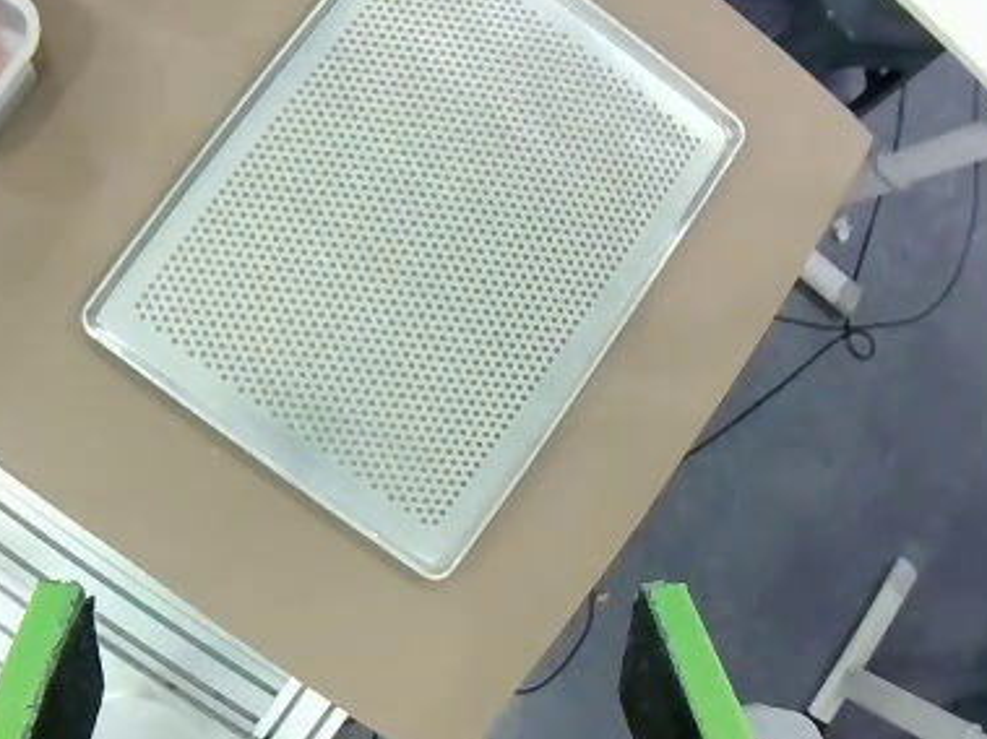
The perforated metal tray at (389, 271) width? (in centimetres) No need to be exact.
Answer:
Around 30 cm, I'd say.
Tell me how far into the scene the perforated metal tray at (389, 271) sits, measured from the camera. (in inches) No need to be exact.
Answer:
Somewhere near 25 in.
